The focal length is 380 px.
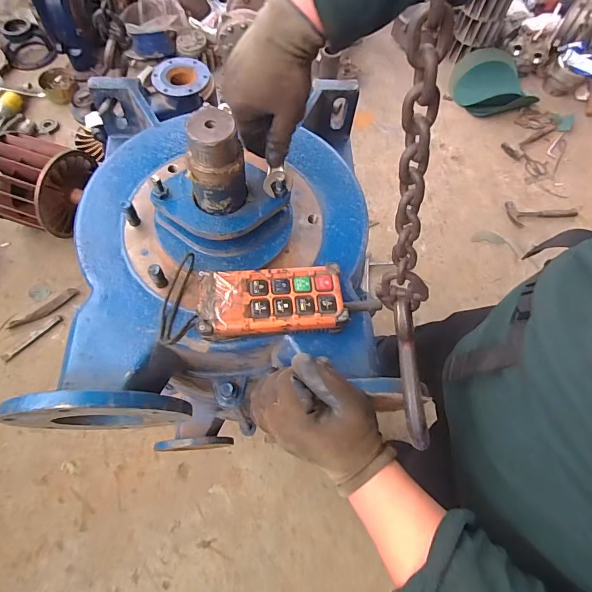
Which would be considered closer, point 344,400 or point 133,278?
point 344,400

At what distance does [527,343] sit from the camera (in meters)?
0.33

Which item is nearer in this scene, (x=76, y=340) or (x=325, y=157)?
(x=76, y=340)

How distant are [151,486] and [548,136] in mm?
2271

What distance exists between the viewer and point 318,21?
339 millimetres

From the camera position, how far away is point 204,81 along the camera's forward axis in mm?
1251

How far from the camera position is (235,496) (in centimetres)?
122.5

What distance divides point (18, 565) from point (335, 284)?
1375 mm

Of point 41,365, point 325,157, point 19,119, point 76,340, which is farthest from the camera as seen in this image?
point 19,119

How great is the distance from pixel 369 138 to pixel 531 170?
2.517ft

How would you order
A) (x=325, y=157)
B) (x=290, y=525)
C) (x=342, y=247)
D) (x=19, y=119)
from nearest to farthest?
(x=342, y=247) < (x=325, y=157) < (x=290, y=525) < (x=19, y=119)

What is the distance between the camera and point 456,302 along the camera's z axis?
4.883 feet

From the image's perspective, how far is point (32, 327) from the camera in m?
1.40

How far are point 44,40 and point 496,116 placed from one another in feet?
7.58

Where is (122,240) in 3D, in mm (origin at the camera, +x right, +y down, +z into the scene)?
(-222, -72, 480)

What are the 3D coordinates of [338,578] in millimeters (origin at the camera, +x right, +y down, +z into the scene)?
(120, 810, 1152)

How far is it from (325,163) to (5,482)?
1.39 meters

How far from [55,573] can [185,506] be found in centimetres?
39.4

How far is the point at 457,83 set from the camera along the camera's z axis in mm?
1892

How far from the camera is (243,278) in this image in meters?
0.42

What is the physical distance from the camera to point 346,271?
19.27 inches

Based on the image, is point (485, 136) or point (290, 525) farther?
point (485, 136)

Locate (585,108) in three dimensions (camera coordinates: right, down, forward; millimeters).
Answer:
(1466, -956, 1926)
